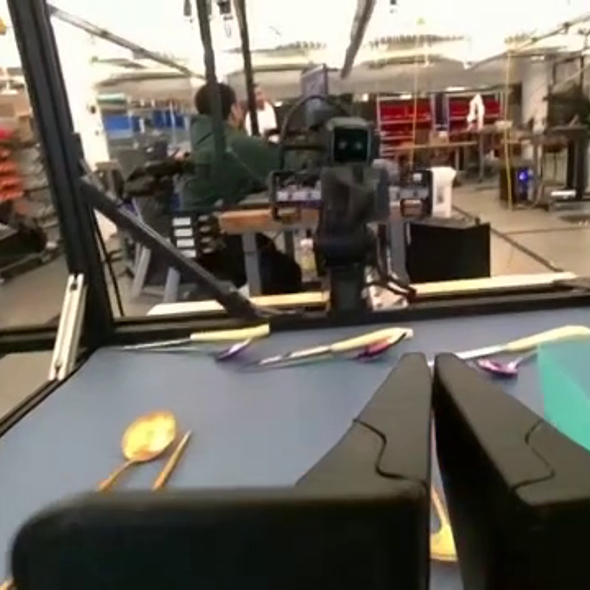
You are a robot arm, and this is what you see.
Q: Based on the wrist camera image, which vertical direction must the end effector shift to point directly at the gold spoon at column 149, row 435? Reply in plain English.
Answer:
I'd say down.
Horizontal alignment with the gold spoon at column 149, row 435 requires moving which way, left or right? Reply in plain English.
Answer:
The answer is left.
